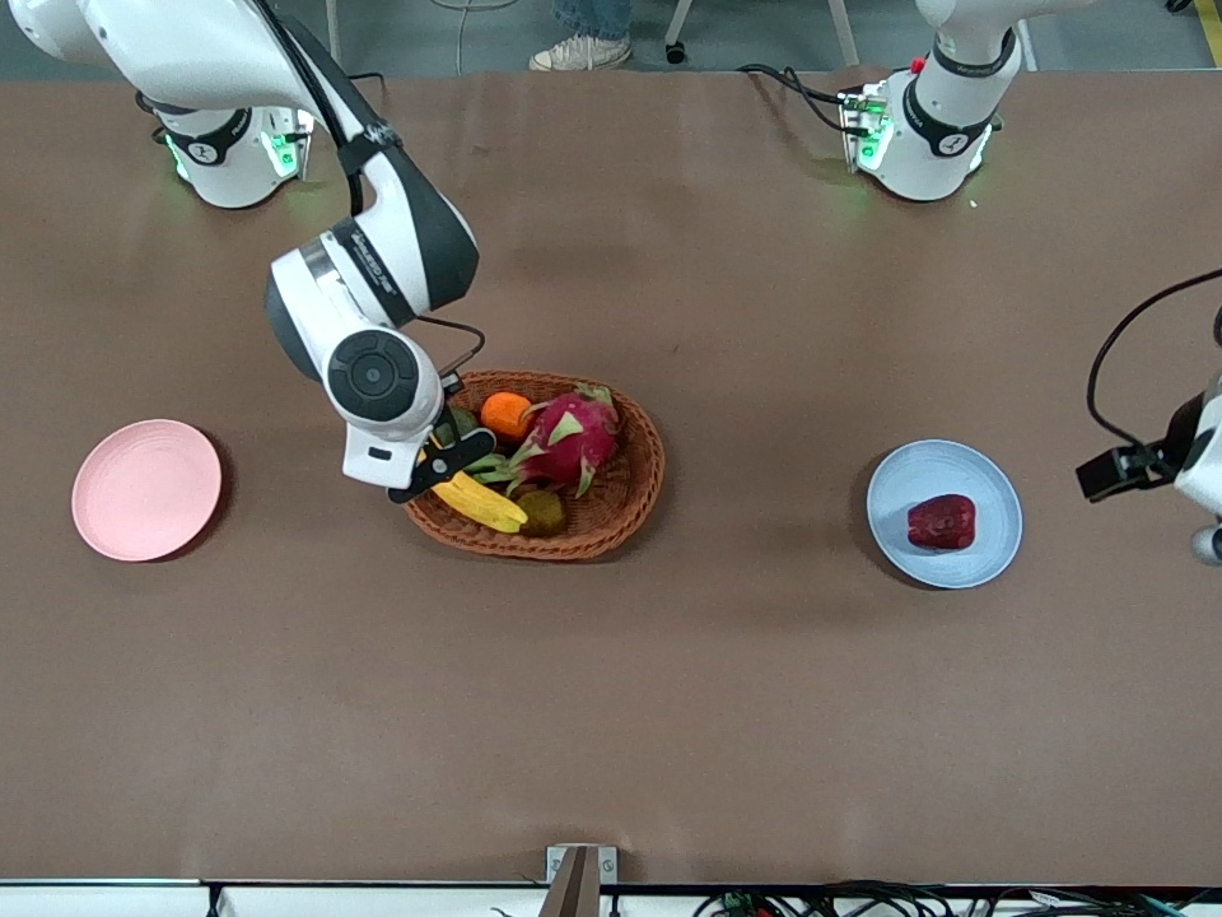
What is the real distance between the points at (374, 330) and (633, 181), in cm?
76.5
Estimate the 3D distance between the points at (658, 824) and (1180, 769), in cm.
61.6
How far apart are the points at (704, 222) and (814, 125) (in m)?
0.257
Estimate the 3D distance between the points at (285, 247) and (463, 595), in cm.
60.7
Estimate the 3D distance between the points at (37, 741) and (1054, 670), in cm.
124.7
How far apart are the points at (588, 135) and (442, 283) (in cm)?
73.9
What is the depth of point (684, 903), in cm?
95.5
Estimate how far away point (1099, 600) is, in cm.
106.1
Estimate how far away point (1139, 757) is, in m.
0.994
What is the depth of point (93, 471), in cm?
112.9
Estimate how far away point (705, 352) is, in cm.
119.5
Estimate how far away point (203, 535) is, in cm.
111.1
